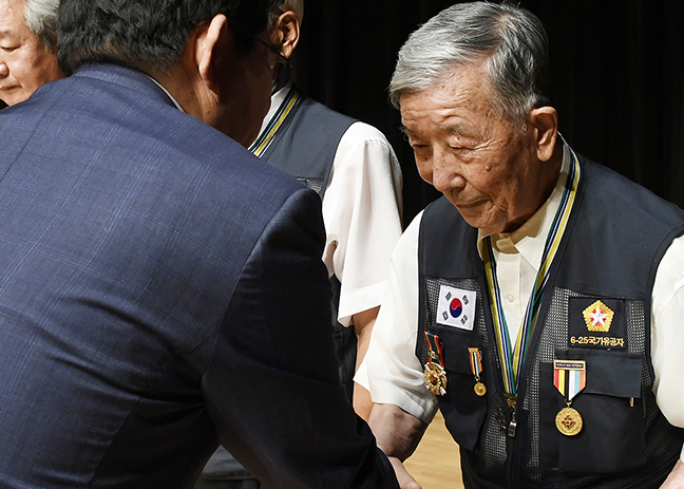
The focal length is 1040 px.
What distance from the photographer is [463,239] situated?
1.72m

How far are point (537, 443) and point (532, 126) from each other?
0.48 metres

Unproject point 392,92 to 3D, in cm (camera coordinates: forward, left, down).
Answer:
(161, -8, -23)

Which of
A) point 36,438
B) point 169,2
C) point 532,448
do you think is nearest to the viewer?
point 36,438

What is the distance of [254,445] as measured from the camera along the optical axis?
41.8 inches

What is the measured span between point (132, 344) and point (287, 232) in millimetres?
186

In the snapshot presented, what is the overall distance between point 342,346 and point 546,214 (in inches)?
20.1

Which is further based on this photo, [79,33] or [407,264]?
[407,264]

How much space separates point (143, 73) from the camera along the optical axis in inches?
44.1

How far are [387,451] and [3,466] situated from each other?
0.93 metres

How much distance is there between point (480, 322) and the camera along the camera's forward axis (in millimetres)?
1654

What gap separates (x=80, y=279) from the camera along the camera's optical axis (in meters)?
0.95

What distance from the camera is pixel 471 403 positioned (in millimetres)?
1672

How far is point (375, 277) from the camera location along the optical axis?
188 centimetres

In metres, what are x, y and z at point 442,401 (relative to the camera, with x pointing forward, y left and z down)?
(1.73, -0.17, 0.26)

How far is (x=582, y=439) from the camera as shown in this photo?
1546 millimetres

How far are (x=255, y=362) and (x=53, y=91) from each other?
371 mm

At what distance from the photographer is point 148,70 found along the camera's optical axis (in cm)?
112

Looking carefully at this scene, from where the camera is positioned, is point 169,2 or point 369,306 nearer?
point 169,2

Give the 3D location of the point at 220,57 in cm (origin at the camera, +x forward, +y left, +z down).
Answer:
(115, 13, -21)

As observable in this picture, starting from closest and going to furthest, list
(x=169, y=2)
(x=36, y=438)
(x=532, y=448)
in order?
(x=36, y=438) < (x=169, y=2) < (x=532, y=448)

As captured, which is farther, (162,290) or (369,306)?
(369,306)

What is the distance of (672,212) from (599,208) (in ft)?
0.35
